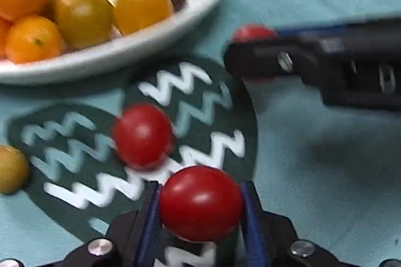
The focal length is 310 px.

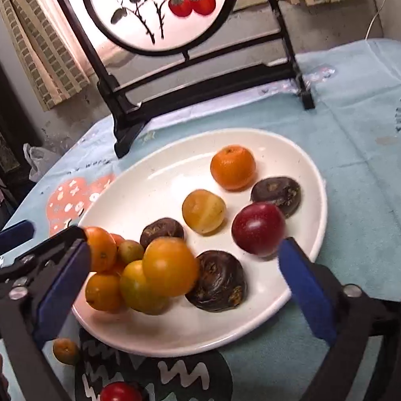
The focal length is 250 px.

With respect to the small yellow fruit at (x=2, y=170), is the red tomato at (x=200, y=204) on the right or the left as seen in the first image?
Right

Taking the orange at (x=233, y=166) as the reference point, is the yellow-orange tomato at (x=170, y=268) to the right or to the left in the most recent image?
Left

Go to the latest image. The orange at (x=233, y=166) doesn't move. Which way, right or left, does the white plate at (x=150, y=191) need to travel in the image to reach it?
Right

